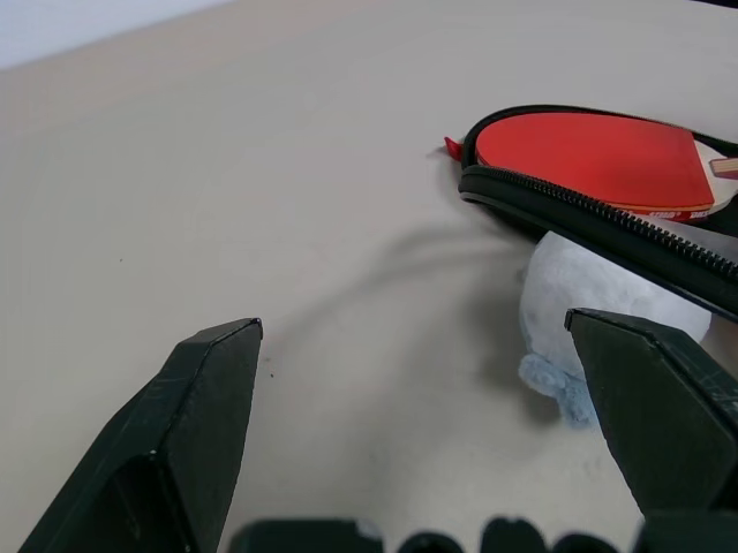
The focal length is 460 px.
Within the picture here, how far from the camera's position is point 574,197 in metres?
0.11

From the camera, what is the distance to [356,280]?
0.23 meters

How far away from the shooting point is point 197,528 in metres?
0.06

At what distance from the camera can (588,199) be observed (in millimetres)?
111

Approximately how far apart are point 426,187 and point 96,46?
39.6 centimetres

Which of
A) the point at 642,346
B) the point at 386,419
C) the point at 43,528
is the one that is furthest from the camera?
the point at 386,419

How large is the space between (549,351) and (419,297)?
0.235ft

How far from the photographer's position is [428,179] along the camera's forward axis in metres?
0.29

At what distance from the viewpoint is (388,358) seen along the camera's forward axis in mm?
199

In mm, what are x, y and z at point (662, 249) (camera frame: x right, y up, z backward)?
(67, 7, -103)

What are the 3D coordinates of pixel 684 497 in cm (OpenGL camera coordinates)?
(4.6, -3.2, -6.6)

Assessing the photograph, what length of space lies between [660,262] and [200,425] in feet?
0.34

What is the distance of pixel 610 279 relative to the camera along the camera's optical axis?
5.80 inches

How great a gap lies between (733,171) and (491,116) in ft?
0.49

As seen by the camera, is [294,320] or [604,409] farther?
[294,320]

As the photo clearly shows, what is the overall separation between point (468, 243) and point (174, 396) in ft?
0.68

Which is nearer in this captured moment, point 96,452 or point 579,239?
point 96,452

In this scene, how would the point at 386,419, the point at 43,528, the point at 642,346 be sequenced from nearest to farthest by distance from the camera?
the point at 43,528, the point at 642,346, the point at 386,419

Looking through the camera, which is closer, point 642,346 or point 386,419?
point 642,346

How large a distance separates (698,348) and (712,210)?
0.778 feet

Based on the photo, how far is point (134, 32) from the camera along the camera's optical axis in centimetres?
48.1

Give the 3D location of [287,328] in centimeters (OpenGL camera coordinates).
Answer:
(-3.7, -2.3, -20.9)

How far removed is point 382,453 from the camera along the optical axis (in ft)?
0.56
